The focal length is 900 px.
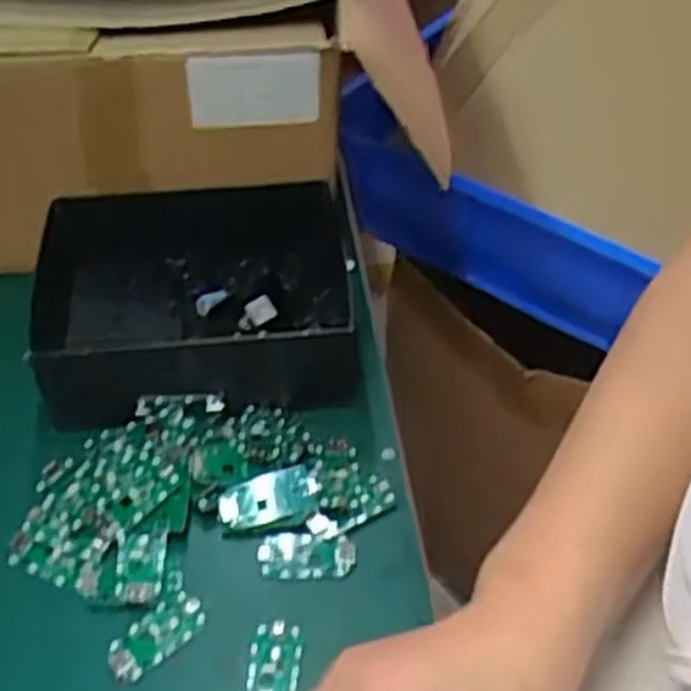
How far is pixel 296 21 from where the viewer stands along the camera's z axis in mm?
742

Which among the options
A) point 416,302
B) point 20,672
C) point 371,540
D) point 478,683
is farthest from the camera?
point 416,302

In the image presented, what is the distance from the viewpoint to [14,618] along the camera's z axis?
0.587m

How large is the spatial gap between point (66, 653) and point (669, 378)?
0.412 meters

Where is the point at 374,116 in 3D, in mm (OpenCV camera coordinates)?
(36, -278, 1089)

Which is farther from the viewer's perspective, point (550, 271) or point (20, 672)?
point (550, 271)

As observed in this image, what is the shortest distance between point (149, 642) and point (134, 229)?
358 millimetres

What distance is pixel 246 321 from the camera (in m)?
0.757

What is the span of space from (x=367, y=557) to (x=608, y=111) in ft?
2.822

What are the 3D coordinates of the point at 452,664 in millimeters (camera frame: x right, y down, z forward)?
(35, 104, 297)

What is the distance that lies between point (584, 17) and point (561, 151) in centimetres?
17.6

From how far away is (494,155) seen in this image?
3.964ft

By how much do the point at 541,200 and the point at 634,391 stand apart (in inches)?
36.52

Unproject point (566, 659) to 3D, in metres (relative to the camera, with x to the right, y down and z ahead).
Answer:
(0.073, 0.104, 0.302)

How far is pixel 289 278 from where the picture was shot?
0.799m

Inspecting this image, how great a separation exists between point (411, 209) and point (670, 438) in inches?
28.50

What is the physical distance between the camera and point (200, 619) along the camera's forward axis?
23.17 inches

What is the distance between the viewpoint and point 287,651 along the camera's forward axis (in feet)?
1.891

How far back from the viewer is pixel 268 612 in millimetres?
594

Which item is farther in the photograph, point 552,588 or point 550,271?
point 550,271

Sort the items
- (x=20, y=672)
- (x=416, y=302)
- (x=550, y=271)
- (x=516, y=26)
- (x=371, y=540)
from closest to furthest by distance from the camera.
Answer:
(x=20, y=672), (x=371, y=540), (x=550, y=271), (x=416, y=302), (x=516, y=26)

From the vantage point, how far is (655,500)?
339 mm
